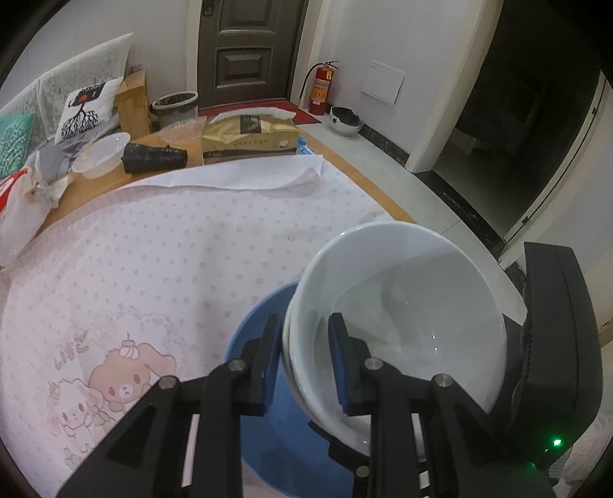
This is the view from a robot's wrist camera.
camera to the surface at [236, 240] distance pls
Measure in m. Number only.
0.269
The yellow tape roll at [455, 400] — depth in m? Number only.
No yellow tape roll in view.
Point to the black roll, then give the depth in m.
[153, 159], 0.302 metres
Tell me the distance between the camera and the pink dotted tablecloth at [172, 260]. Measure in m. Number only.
0.238
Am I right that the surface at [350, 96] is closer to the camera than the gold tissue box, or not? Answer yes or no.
No.
